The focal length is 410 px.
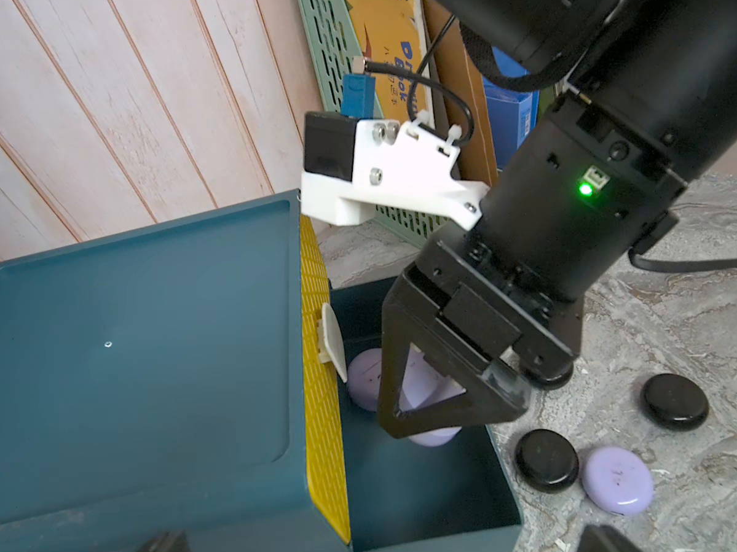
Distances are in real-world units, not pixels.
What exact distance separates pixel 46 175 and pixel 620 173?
1.603ft

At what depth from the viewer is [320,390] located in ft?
0.637

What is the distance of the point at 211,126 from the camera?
49.7 cm

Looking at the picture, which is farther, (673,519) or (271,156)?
(271,156)

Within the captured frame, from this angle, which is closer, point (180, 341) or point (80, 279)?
point (180, 341)

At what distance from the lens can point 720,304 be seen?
0.402m

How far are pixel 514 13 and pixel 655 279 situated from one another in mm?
433

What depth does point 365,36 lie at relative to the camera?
42.2cm

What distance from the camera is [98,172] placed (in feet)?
1.455

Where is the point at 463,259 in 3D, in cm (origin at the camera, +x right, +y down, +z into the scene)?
(3.1, -0.5, 13.5)

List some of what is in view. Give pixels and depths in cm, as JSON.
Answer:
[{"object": "open teal drawer", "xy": [434, 544], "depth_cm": 19.4}]

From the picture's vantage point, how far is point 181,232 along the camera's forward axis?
0.855 feet

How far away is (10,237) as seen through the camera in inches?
16.39

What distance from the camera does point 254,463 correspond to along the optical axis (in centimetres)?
14.5

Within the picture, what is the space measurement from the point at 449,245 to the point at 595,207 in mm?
47

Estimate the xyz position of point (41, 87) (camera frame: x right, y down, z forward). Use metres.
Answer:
(-0.292, -0.156, 0.394)

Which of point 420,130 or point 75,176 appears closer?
point 420,130

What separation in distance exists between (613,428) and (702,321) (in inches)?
6.02
